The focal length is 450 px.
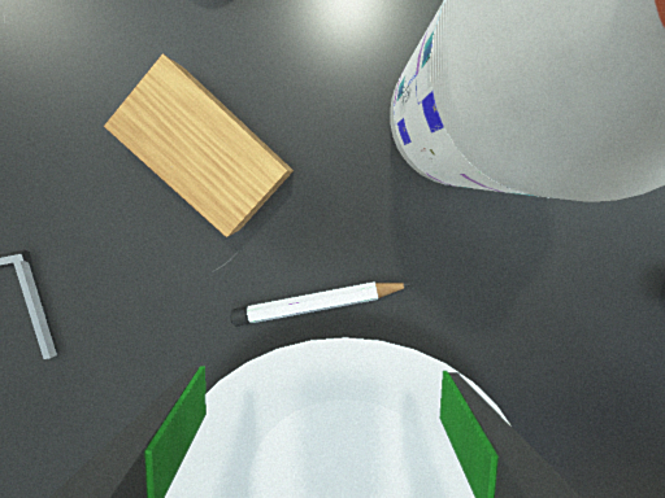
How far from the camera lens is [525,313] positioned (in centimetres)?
21.2

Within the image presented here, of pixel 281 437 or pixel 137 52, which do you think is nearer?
pixel 137 52

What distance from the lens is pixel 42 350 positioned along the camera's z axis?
215 millimetres

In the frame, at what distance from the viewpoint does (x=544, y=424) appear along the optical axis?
0.724 ft

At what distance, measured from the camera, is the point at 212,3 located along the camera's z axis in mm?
192

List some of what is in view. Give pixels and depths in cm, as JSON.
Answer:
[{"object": "block", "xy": [198, 145], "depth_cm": 18.0}, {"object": "hex key", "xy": [31, 298], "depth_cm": 21.1}, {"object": "bottle", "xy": [538, 97], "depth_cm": 7.6}, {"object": "pencil", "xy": [313, 302], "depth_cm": 20.5}]

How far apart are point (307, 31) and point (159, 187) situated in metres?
0.10

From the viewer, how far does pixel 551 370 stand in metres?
0.22

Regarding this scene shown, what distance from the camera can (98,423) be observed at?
8.94 inches

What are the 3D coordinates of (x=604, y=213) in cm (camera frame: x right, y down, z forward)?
(12.2, -1.6, 20.3)

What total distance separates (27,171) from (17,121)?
0.074 feet

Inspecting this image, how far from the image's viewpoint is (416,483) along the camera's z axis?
0.22 metres

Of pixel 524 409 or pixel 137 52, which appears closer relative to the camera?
pixel 137 52

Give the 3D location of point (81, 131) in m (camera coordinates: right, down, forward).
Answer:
(-0.113, -0.053, 0.203)

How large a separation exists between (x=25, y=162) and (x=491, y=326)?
22.8 cm

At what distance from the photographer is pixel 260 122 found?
200mm

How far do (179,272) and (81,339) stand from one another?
6.0 cm

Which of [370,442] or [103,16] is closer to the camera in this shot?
[103,16]
